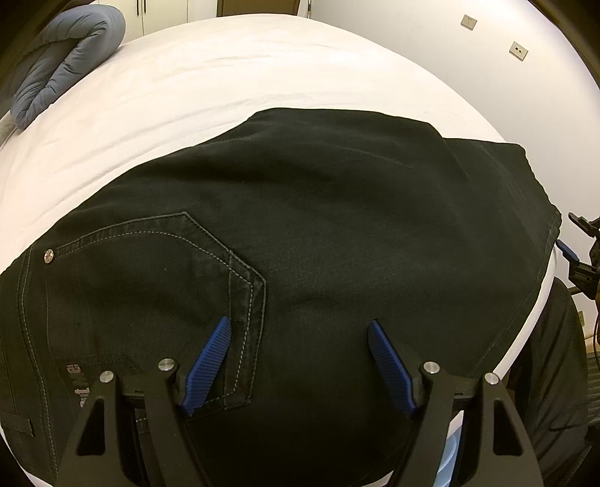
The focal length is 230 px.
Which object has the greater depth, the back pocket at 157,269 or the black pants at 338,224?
the black pants

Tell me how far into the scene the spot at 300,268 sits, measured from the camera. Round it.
13 cm

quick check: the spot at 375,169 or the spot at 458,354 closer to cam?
the spot at 458,354

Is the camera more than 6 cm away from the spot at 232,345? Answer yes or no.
yes

